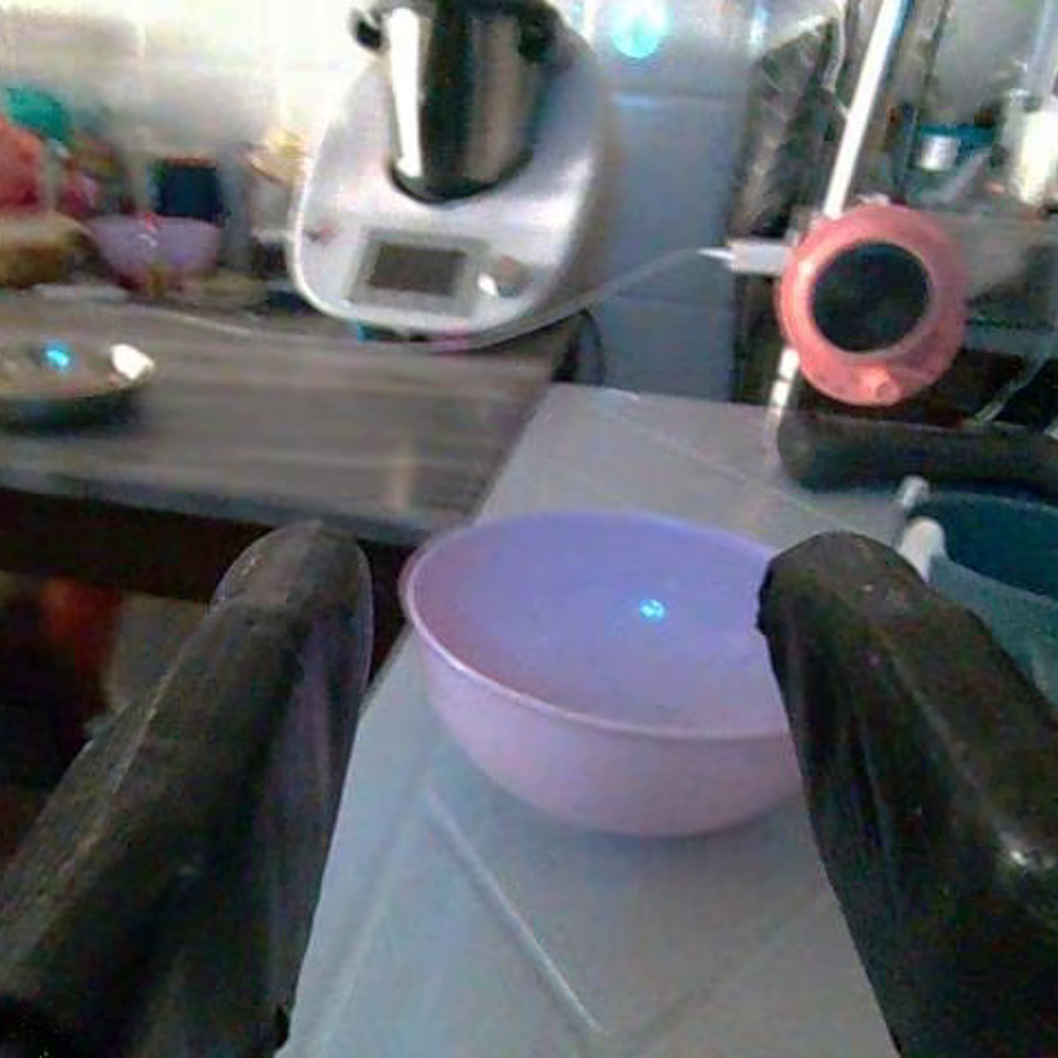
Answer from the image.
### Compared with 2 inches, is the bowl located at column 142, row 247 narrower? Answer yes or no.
No

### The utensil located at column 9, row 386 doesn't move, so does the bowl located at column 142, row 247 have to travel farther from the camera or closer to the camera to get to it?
closer

